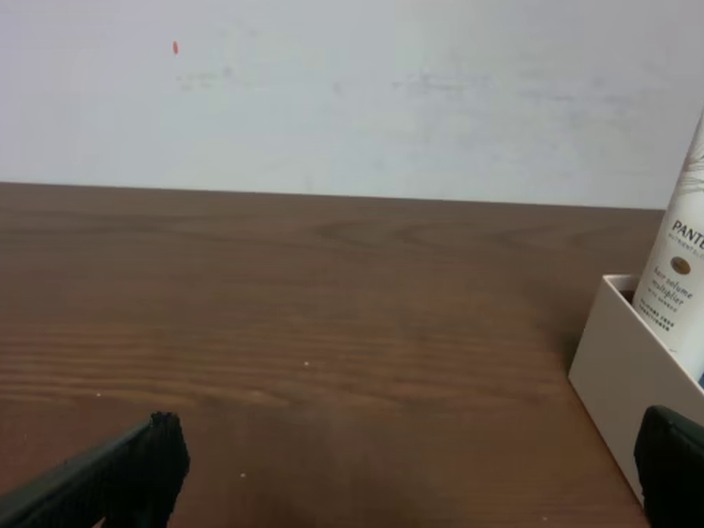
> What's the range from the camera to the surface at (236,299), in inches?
Somewhere near 16.5 inches.
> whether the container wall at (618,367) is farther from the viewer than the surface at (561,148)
no
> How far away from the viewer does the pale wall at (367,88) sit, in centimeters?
I'd say 54.7 centimeters.
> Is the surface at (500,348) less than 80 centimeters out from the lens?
yes
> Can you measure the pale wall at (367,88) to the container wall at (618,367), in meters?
I'd say 0.403 meters.
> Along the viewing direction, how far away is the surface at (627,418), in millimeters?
That's 271 millimeters.
